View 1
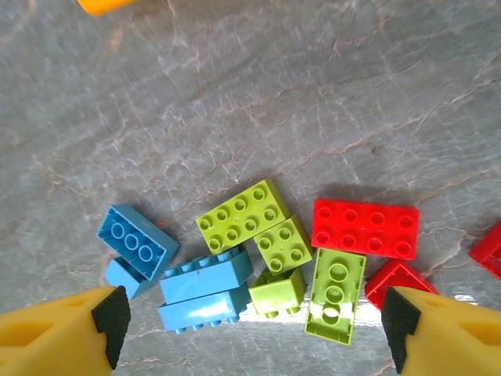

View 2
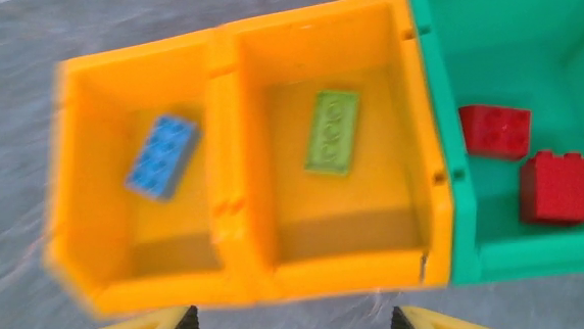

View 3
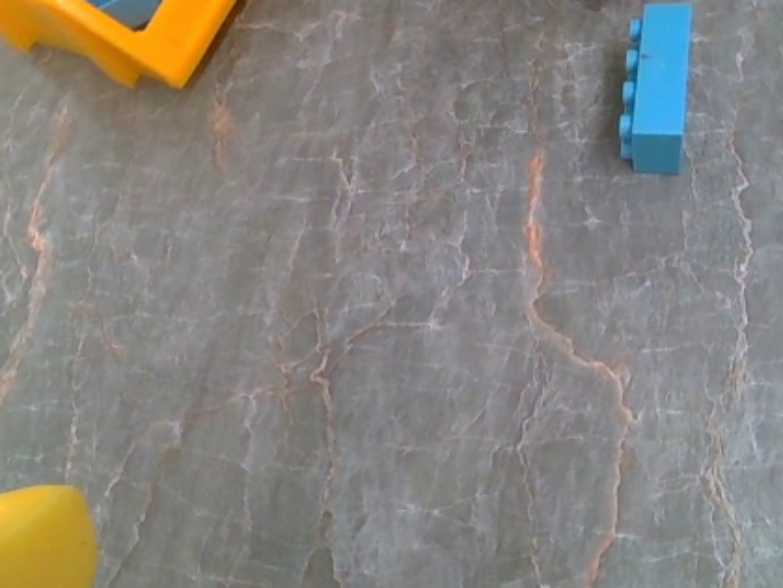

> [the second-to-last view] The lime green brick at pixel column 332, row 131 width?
around 33 millimeters
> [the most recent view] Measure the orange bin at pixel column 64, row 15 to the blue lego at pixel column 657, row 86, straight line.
around 269 millimeters
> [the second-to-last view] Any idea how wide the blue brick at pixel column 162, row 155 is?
around 38 millimeters
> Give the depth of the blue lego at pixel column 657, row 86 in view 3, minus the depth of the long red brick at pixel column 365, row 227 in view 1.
96 millimeters
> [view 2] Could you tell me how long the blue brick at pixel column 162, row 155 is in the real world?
around 66 millimeters
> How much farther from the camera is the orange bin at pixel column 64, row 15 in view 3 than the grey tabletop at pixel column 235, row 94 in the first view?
100 millimeters
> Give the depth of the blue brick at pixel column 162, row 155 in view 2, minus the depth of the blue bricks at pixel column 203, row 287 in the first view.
93 millimeters
